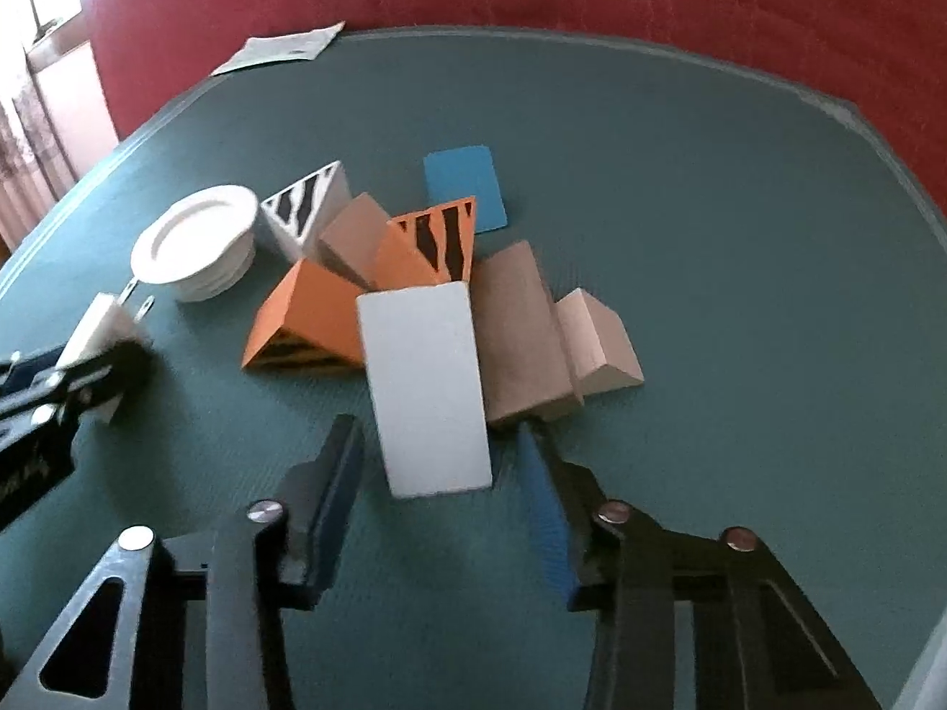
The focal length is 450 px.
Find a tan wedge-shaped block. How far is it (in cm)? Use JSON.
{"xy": [601, 354], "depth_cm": 12.4}
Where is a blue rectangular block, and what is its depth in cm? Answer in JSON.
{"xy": [457, 172], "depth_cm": 18.3}
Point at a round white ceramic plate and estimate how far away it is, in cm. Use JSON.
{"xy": [209, 220], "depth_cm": 18.5}
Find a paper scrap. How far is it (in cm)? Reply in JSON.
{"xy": [305, 45], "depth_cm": 41.2}
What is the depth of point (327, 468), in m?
0.091
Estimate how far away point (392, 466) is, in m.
0.120
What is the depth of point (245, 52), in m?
0.441
